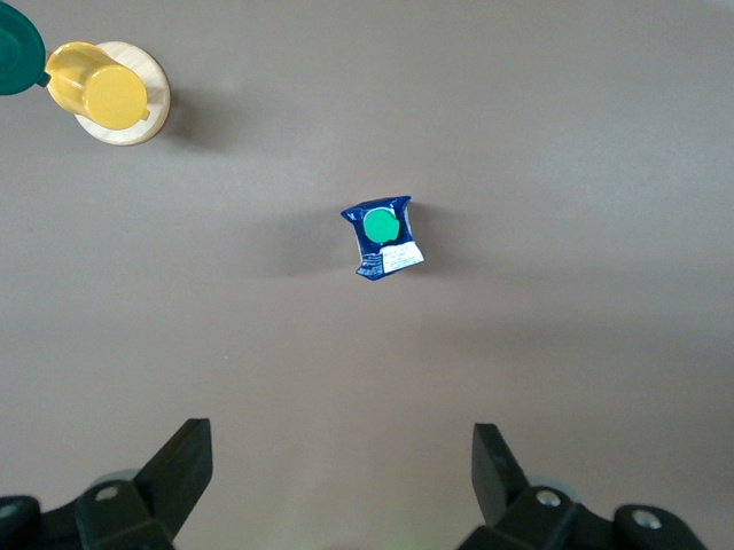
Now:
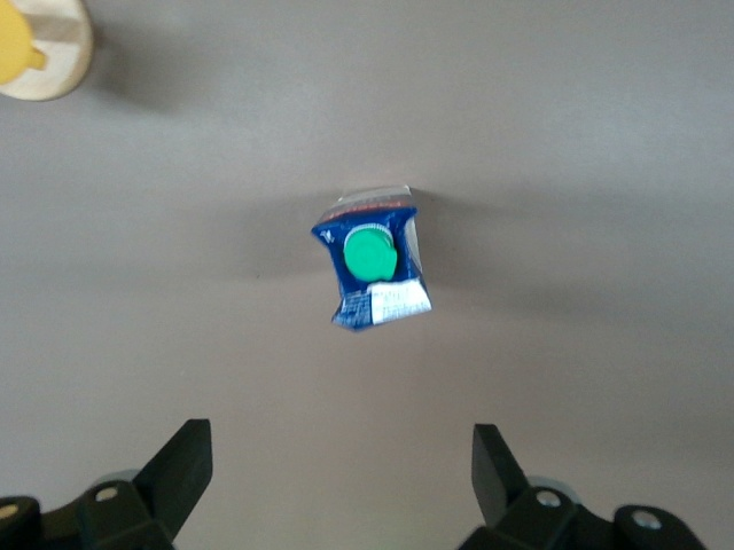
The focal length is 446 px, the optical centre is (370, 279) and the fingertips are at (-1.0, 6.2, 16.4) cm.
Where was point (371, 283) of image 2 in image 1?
[382, 246]
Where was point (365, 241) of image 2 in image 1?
[377, 216]
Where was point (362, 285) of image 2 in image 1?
[376, 248]
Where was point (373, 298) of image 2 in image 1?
[384, 257]
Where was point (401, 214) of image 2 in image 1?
[401, 200]
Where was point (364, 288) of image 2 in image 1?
[377, 250]
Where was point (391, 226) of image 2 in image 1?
[394, 208]
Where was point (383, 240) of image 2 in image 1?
[390, 214]
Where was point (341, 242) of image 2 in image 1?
[361, 219]
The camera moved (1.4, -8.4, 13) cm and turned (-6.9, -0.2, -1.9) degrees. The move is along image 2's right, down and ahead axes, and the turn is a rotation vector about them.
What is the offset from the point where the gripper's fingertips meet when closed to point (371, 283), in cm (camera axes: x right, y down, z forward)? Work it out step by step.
In image 1: (382, 246)
Lens distortion: small
Without the rotation = (382, 246) rotated by (6.9, 0.2, 1.9) degrees = (386, 192)
Disparity in y = 192 - 283 = -91 px
Pixels from centre = 192 - 279 = -87 px
Depth = (focal length × move down - pixels from centre × move ahead) / disparity = (446 × (-8.4) - (-87) × 13) / (-91) = (-3746.4 - (-1131)) / (-91) = -2615.4 / (-91) = 28.7 cm
Right of the camera = (x - centre x) × depth / focal length = (371 - 370) × 28.7 / 446 = 0.1 cm
Down from the camera = (y - centre y) × depth / focal length = (283 - 279) × 28.7 / 446 = 0.3 cm
Offset = (right, down, depth) - fingertips = (0.1, 0.3, 28.7) - (-1.0, 6.2, 16.4) = (1.1, -5.9, 12.3) cm
Between the fingers? no
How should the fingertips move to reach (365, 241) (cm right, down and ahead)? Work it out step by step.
In image 1: (377, 216)
Lens distortion: small
Without the rotation = (377, 216) rotated by (6.9, 0.2, 1.9) degrees = (382, 160)
Disparity in y = 160 - 241 = -81 px
Pixels from centre = 160 - 279 = -119 px
Depth = (focal length × move down - pixels from centre × move ahead) / disparity = (446 × (-8.4) - (-119) × 13) / (-81) = (-3746.4 - (-1547)) / (-81) = -2199.4 / (-81) = 27.2 cm
Right of the camera = (x - centre x) × depth / focal length = (365 - 370) × 27.2 / 446 = -0.3 cm
Down from the camera = (y - centre y) × depth / focal length = (241 - 279) × 27.2 / 446 = -2.3 cm
Offset = (right, down, depth) - fingertips = (-0.3, -2.3, 27.2) - (-1.0, 6.2, 16.4) = (0.7, -8.5, 10.8) cm
Between the fingers? no
